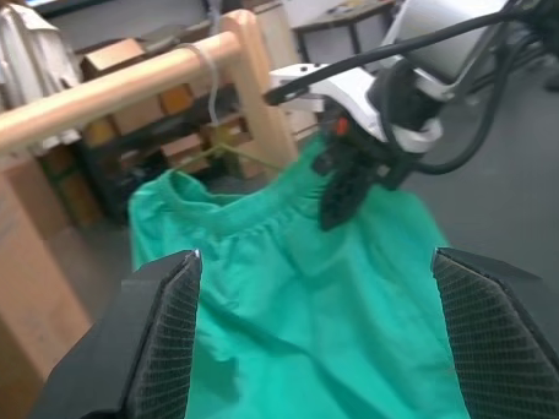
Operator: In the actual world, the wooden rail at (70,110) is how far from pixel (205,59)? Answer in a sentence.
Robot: It's about 12.8 cm.
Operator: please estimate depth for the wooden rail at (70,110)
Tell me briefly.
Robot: 40.4 cm, roughly.
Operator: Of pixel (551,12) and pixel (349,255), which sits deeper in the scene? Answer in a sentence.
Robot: Pixel (349,255) is further.
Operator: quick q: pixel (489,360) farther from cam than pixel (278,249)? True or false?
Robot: false
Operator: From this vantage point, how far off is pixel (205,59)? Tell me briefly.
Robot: About 44.8 cm from the camera.
